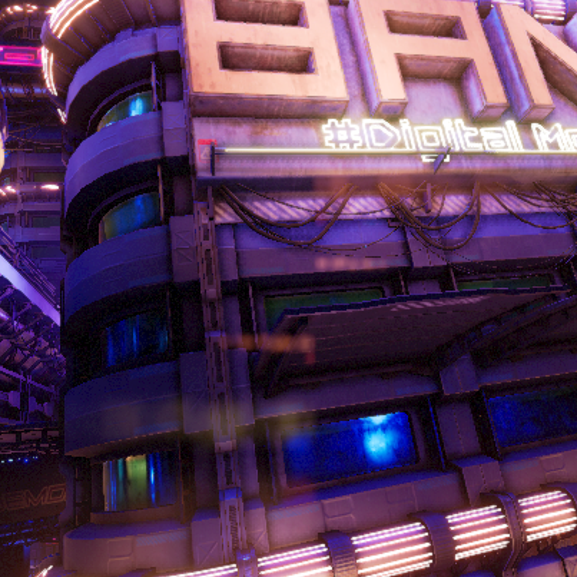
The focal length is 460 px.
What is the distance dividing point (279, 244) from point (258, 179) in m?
1.49

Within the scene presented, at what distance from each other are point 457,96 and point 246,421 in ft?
30.9

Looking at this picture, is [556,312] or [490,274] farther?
[490,274]

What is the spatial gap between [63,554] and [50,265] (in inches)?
1401

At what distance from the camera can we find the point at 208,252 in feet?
32.2

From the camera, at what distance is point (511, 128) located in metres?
11.5

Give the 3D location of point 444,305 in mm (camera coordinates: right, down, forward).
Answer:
(2108, 235, 6015)

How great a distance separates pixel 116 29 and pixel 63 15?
131 centimetres

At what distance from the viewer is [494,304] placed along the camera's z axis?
645cm

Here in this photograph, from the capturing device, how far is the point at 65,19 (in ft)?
40.8

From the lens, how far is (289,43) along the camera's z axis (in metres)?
10.2

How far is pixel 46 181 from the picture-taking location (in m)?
44.4

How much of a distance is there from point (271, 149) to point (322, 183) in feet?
5.33

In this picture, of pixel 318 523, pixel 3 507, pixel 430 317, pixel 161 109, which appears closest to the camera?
pixel 430 317

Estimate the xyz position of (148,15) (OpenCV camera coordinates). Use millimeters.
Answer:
(-3578, -7062, 12255)

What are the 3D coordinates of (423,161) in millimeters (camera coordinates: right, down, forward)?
(3169, -2958, 10563)

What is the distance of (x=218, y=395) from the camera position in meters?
8.84

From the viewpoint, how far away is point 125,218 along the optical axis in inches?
450

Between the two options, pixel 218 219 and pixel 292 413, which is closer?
pixel 292 413

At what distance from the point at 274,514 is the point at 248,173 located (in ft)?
22.3

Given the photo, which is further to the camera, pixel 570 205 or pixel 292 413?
pixel 570 205

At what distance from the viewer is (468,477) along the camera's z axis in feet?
30.1

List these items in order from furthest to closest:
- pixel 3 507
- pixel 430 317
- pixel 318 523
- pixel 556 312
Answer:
pixel 3 507 → pixel 318 523 → pixel 556 312 → pixel 430 317
